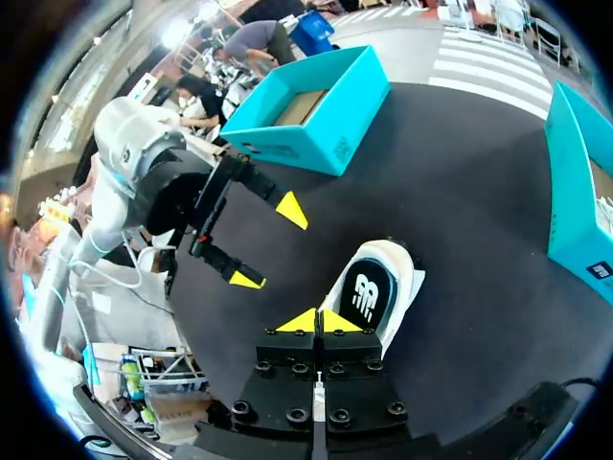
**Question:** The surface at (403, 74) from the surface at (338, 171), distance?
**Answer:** approximately 39.7 cm

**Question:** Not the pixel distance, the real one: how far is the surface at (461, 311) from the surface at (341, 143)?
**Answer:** approximately 34.0 cm

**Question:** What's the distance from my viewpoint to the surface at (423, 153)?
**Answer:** approximately 31.0 cm

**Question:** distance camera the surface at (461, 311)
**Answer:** approximately 21.5 cm

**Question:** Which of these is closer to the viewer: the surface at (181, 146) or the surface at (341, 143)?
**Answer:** the surface at (181, 146)

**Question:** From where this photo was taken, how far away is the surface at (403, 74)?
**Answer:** approximately 40.2 cm

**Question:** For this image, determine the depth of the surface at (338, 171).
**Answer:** approximately 37.1 cm

